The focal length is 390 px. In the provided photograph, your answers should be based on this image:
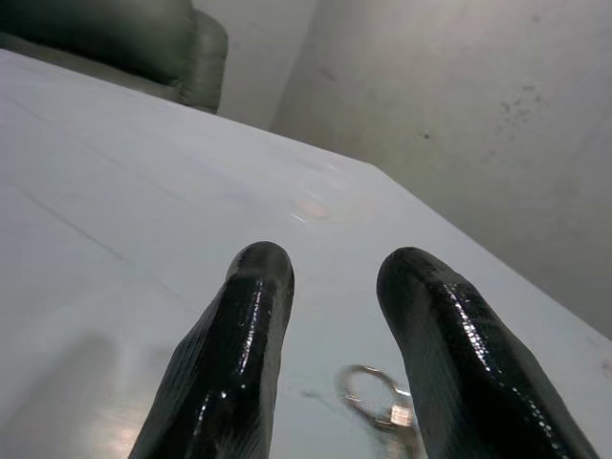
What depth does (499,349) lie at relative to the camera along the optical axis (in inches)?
2.46

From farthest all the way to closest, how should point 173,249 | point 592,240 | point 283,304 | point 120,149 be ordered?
point 592,240 → point 120,149 → point 173,249 → point 283,304

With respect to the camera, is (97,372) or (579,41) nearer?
(97,372)

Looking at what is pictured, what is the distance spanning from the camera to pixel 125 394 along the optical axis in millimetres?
163

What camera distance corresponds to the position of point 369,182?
78.3 centimetres

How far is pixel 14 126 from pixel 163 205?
0.557 feet

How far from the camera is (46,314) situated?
0.601 feet

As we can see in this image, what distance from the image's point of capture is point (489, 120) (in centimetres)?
97.3

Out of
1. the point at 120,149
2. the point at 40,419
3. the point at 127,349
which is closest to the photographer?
the point at 40,419

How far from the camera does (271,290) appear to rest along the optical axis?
2.91 inches

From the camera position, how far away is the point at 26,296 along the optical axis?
0.187m

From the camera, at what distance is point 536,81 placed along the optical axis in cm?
89.9

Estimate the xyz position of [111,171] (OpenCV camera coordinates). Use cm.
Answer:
(-18.4, -5.3, 35.3)

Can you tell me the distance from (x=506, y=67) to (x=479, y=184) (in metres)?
0.296

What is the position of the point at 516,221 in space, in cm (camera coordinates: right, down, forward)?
(47.4, -1.8, 89.6)

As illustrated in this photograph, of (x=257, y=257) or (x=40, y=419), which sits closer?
(x=257, y=257)

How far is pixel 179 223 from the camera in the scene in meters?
0.317

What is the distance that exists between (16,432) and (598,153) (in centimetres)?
100.2

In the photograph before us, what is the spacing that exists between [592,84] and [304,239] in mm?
810

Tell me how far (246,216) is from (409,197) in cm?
50.4

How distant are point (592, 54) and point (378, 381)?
0.938 m

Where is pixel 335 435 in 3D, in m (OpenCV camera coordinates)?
(0.011, 0.101, 0.189)

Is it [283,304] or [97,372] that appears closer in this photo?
[283,304]
